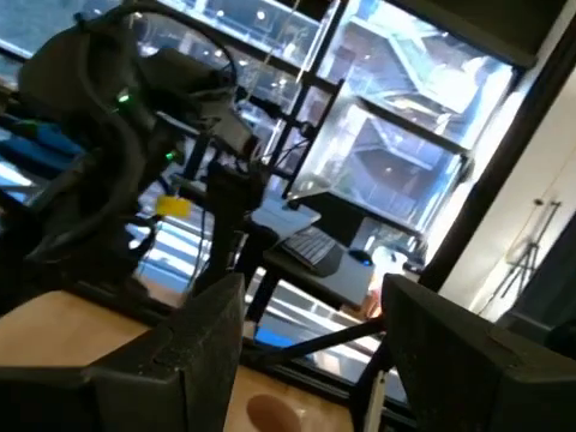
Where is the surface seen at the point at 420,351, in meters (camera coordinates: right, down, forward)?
(0.028, 0.029, 0.083)

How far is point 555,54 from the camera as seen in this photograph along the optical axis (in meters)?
0.630

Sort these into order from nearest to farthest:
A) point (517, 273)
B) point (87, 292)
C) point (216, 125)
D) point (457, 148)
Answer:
point (216, 125), point (87, 292), point (517, 273), point (457, 148)

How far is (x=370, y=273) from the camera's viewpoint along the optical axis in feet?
5.410

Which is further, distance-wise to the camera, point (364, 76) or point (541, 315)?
point (364, 76)

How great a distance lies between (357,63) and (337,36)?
281 millimetres

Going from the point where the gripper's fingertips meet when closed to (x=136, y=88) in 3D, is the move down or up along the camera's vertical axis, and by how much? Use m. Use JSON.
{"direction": "up", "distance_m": 0.108}

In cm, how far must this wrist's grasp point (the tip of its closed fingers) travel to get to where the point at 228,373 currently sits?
3.5

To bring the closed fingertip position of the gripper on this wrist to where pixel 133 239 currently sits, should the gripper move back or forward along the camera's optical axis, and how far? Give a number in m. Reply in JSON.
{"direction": "forward", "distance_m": 0.169}

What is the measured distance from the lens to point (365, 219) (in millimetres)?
3828

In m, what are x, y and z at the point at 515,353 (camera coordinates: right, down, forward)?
(0.037, 0.023, 0.064)

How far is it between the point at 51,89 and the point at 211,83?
0.460ft

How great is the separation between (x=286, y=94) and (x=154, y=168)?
343.1 cm

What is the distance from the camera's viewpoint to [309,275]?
129.6 centimetres

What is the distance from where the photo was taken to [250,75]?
11.502 feet

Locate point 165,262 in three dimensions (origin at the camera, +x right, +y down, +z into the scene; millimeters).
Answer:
(-924, 347, 2878)

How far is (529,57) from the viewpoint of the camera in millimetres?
3360

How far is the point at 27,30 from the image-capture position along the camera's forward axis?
313.3 cm

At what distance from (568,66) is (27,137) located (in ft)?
6.883

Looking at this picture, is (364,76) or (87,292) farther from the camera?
(364,76)

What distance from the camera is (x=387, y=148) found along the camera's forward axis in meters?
3.685

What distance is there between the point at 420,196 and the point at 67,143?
10.119ft

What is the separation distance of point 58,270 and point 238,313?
237mm

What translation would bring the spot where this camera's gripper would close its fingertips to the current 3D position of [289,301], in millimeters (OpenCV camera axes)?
(5, 706, 3175)

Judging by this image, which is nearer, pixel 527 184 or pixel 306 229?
pixel 306 229

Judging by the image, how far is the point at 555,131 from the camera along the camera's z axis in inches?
120.44

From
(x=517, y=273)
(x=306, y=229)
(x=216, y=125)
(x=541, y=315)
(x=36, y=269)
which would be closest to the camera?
(x=36, y=269)
